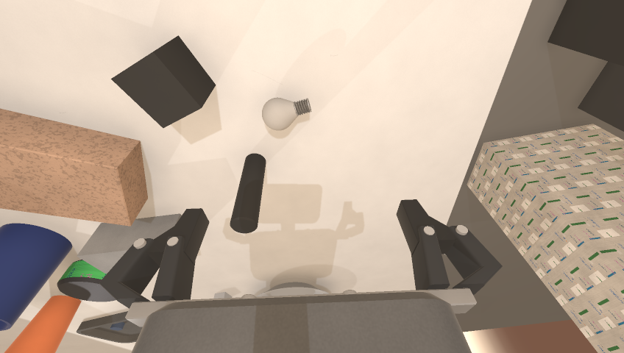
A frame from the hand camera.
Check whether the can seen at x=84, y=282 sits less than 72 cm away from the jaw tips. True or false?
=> True.
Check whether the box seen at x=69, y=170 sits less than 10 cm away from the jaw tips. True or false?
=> False.
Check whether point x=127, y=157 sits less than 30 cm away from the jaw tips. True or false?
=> True.
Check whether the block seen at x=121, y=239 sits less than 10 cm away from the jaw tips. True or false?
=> False.
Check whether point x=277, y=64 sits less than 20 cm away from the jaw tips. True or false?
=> True.
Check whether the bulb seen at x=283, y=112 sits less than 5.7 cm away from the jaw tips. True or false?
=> False.
